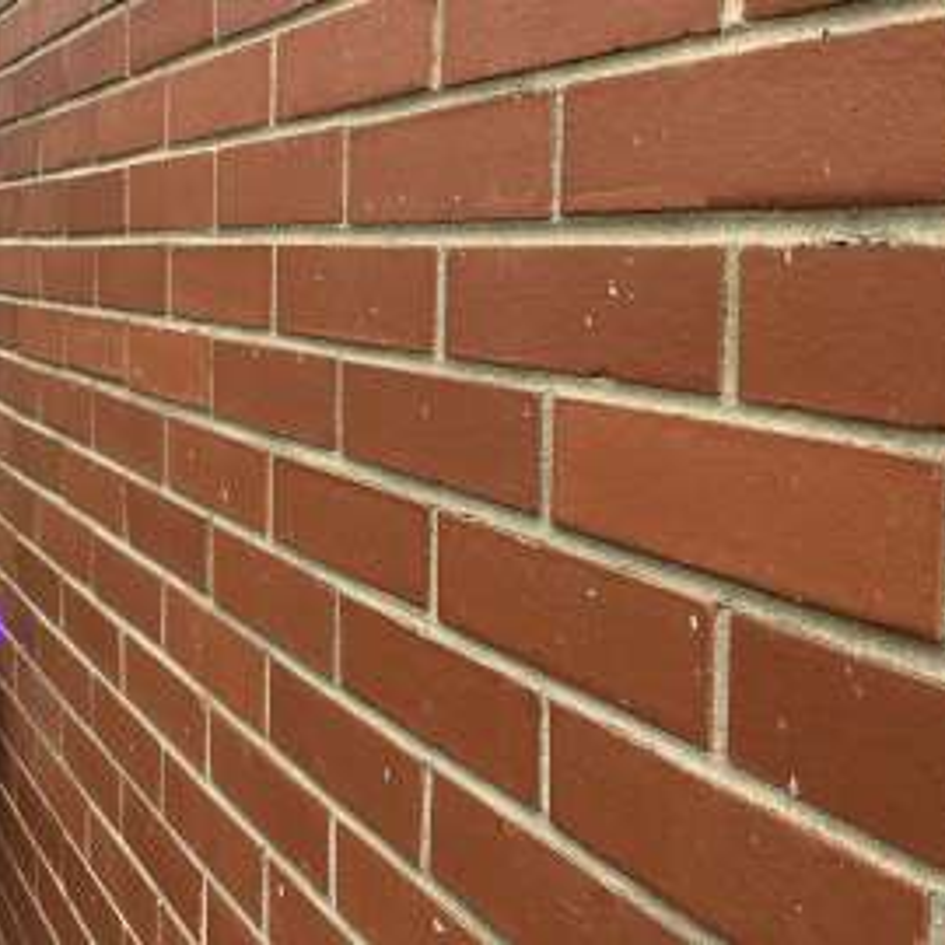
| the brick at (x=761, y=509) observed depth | 83.2 centimetres. |
